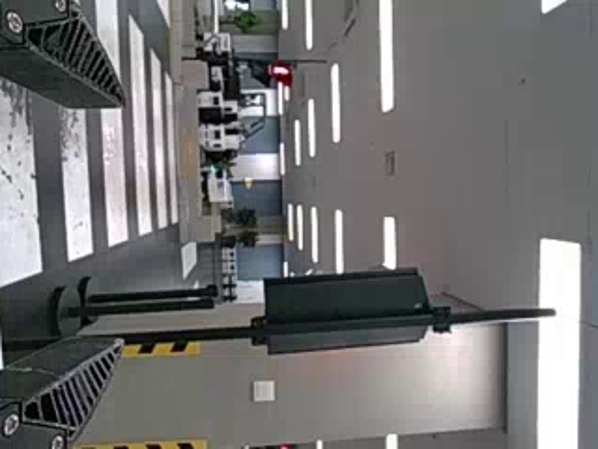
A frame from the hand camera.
How much distance lies between pixel (516, 180) and pixel (316, 139), point to point (feet)? Number only. -> 19.1
Pixel (316, 139) and pixel (440, 154): which one is nearer to the camera? -> pixel (440, 154)
Which is farther out, pixel (113, 167) or pixel (354, 260)? -> pixel (354, 260)
distance from camera to pixel (184, 311) (feet)? Number only. -> 8.2
For my depth test, please say which of pixel (17, 139) and pixel (516, 180) is the farther object. -> pixel (516, 180)
